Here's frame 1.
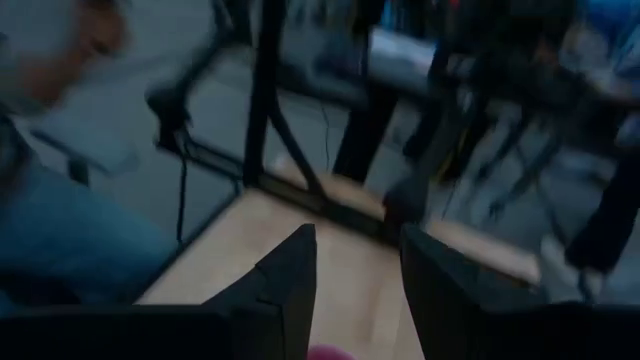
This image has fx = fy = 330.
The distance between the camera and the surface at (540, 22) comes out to 0.354 meters.
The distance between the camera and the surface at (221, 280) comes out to 0.584 meters.
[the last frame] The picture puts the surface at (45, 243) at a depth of 0.601 meters.
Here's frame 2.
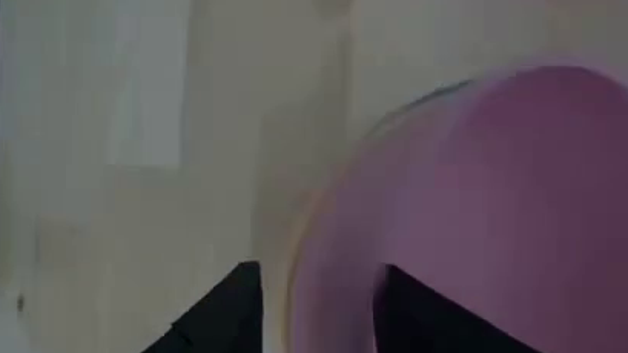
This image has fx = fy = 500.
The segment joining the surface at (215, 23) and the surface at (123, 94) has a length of 0.064 meters.
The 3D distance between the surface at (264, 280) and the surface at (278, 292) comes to 0.010 meters.
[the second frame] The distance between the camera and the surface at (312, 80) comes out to 0.255 meters.
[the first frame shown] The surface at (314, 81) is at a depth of 0.916 meters.
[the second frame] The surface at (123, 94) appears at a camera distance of 0.270 meters.
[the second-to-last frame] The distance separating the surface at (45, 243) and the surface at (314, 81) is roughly 0.710 meters.
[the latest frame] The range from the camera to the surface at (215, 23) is 0.262 meters.
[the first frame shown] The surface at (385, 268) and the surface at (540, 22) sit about 0.509 meters from each other.
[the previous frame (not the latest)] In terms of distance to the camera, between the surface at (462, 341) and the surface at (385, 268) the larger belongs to the surface at (385, 268).
